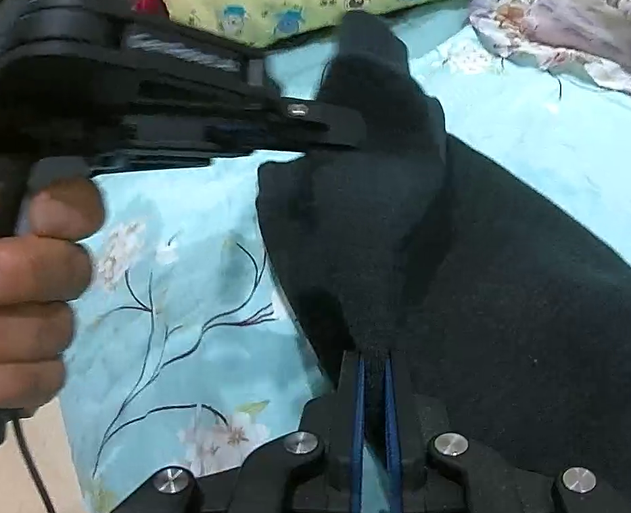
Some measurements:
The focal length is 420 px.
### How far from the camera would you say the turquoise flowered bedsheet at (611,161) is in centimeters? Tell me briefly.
Close to 22.4 centimetres.

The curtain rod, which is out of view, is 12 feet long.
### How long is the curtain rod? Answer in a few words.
12 feet

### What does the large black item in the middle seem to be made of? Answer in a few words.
Fabric

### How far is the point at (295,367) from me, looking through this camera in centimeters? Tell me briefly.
Estimated at 20.2 centimetres.

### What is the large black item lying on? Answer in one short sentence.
The black item is lying on a light blue sheet with a floral pattern.

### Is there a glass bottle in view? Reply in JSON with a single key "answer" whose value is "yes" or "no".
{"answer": "no"}

